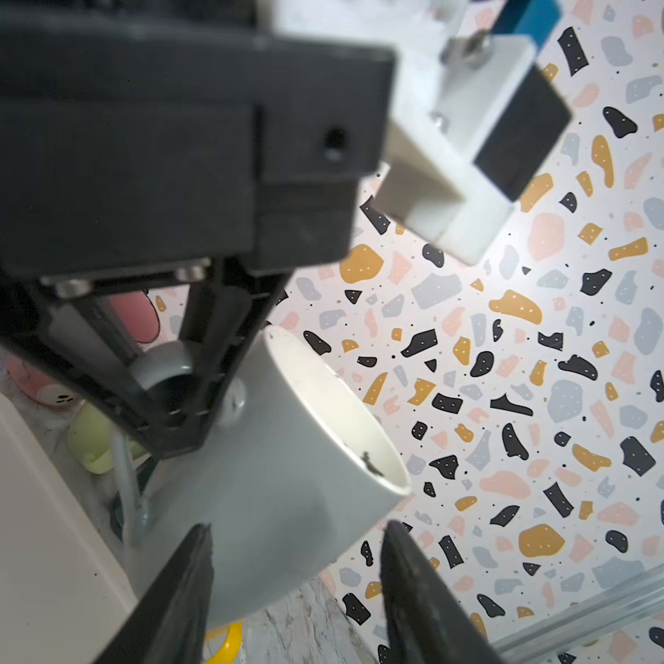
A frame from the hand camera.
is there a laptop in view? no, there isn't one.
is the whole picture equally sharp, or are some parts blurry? some parts are blurry, especially the dark gripper parts closest to the camera.
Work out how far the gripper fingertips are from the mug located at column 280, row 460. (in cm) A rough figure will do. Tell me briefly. 3 cm from the fingertips.
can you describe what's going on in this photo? a black robot gripper is at the handle of a tilted pale grey mug, with a colourful terrazzo-patterned surface behind it and a few colourful objects off to the side.
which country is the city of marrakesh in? marrakesh is in morocco.
